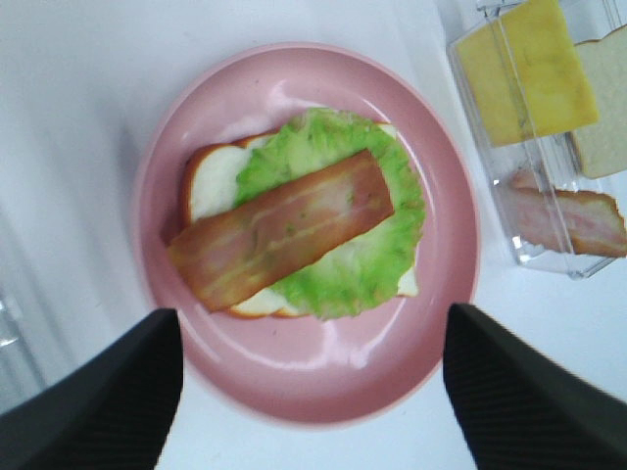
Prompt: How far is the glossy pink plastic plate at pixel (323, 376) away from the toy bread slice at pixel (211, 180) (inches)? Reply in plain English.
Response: 5.1 inches or so.

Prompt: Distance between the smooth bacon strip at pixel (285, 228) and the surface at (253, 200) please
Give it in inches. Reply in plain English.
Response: Around 0.9 inches.

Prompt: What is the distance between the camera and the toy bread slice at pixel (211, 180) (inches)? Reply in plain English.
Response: Maybe 9.5 inches.

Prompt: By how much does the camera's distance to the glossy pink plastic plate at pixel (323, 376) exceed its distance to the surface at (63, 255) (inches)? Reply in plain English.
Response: I'd say 1.9 inches.

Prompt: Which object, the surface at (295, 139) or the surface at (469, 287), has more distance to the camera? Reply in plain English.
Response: The surface at (469, 287) sits farther back.

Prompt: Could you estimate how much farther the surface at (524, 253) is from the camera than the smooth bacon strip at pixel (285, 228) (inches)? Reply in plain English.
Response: Approximately 4.5 inches.

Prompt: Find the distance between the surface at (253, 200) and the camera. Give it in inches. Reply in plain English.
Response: That's 9.6 inches.

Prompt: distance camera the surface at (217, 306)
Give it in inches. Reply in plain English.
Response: Looks like 9.3 inches.

